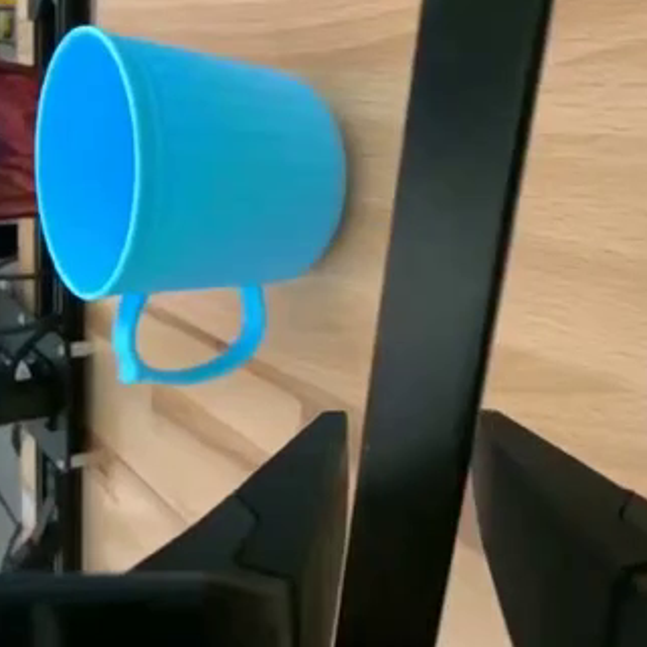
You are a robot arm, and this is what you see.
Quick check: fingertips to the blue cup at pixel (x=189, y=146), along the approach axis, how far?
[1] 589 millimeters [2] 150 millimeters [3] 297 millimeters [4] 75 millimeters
2
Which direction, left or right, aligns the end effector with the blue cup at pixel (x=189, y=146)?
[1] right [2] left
2
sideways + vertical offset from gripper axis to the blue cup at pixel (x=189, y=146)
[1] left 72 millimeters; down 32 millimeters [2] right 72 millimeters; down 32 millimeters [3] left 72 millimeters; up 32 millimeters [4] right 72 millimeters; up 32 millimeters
3
